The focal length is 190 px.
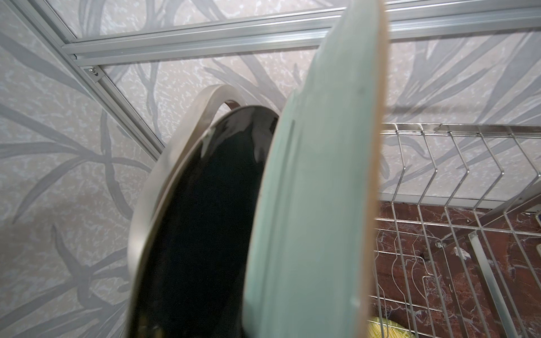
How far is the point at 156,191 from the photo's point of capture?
0.09 m

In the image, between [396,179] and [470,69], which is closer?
[470,69]

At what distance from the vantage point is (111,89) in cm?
38.4

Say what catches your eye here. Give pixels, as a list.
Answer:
- pale teal plate (307,205)
- black plate (210,234)

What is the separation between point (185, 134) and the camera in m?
0.11

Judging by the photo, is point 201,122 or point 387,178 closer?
point 201,122

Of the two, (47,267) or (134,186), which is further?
(134,186)

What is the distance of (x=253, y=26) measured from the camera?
9.83 inches

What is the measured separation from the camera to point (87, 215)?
38.3cm

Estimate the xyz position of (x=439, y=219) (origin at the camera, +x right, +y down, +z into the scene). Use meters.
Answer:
(0.401, 0.112, 0.446)

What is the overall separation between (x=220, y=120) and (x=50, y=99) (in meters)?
0.43

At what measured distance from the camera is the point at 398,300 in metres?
0.37

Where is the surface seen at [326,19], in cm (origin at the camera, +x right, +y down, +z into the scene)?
(7.0, -17.1, 23.2)

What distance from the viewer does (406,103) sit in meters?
0.33

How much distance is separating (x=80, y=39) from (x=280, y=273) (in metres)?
0.47

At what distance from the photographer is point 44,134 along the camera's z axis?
12.45 inches

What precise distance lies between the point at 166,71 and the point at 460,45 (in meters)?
0.45

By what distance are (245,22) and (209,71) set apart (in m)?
0.11
